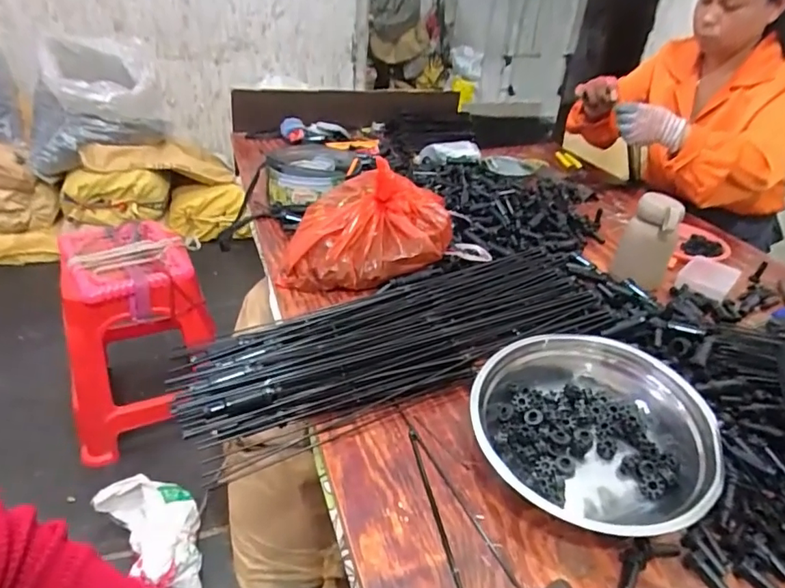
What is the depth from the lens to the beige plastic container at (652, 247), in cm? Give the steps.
Edge pixels: (669, 196), (634, 283)
Actual span parallel to the image plane: about 14.6 cm
Span in the image = sqrt((669 - 634)^2 + (283 - 196)^2) = 94 px
Focal length: about 520 px
Depth = focal length * actual span / span in the image = 520 * 14.6 / 94 = 80.8 cm
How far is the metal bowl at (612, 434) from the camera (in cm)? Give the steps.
Edge pixels: (474, 434), (720, 434)
Actual span parallel to the image plane: about 24.0 cm
Span in the image = 720 - 474 = 246 px
Depth = focal length * actual span / span in the image = 520 * 24.0 / 246 = 50.7 cm
